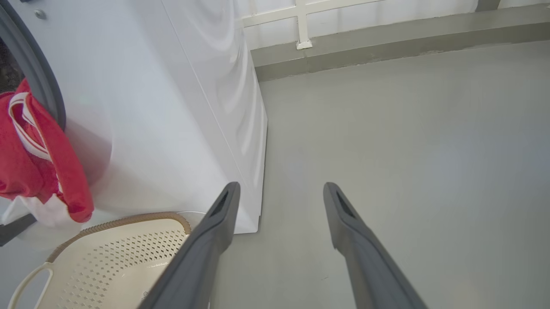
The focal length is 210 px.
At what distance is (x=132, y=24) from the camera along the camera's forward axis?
165 millimetres

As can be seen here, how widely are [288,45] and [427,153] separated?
0.84 metres

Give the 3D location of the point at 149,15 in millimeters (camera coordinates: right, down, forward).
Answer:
(-108, -132, 173)

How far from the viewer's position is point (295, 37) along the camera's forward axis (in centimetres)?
102.5

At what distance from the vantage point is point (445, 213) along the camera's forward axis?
406 millimetres

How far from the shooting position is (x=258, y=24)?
0.93m

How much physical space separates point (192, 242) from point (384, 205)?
0.46m

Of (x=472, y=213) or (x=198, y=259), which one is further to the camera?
(x=472, y=213)

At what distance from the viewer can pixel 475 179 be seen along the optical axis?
0.44m

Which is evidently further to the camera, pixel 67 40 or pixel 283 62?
pixel 283 62

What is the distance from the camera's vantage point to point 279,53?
0.99m

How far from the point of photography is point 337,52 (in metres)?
0.88

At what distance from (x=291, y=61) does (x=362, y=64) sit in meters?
0.31

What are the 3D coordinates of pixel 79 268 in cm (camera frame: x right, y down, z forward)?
(-38.4, 18.8, 39.2)

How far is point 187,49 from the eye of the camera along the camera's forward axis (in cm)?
22.9

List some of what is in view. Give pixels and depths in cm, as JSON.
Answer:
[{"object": "washing machine", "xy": [172, 107], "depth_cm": 22.2}, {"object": "basket", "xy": [108, 257], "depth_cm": 42.8}]

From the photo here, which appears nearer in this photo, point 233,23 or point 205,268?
point 205,268

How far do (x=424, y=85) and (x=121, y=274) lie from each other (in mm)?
1020
